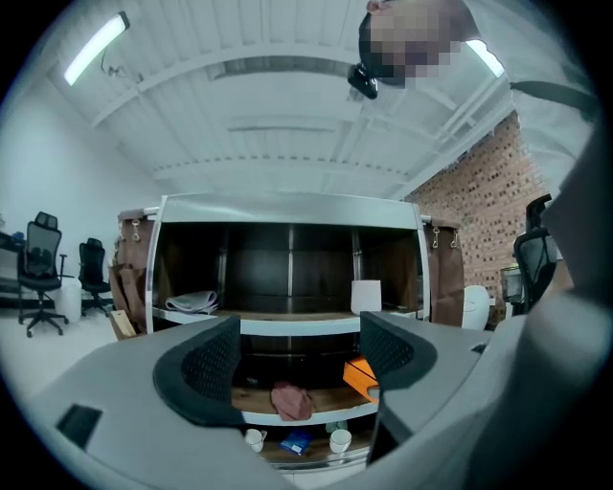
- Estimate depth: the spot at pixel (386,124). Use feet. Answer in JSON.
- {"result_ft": 4.7}
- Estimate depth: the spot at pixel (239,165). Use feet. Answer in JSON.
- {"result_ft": 8.1}
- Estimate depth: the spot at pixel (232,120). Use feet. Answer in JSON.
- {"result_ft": 4.4}
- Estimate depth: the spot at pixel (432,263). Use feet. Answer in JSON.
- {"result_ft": 1.2}
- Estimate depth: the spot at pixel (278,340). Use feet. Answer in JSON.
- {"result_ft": 2.1}
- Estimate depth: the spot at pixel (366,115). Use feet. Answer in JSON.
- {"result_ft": 4.2}
